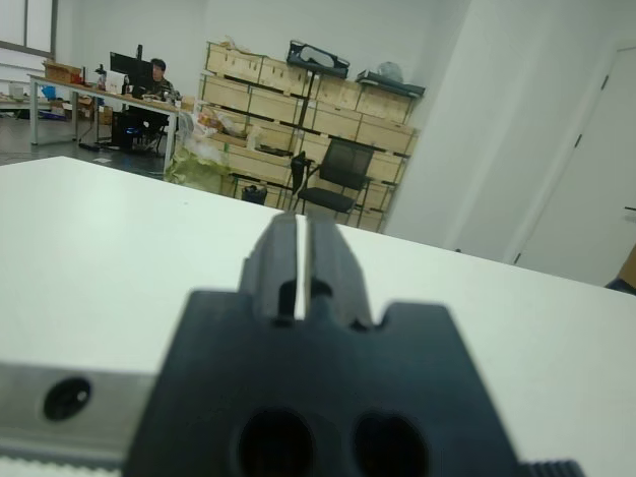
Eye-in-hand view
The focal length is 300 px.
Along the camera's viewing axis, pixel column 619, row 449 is 0.8 ft out.
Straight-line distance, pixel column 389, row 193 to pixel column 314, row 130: 2.9 ft.
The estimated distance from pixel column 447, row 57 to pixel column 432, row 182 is 3.0 ft.
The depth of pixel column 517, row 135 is 7.9 ft.
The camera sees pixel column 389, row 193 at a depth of 9.2 ft.
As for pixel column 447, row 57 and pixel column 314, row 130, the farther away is pixel column 314, row 130.
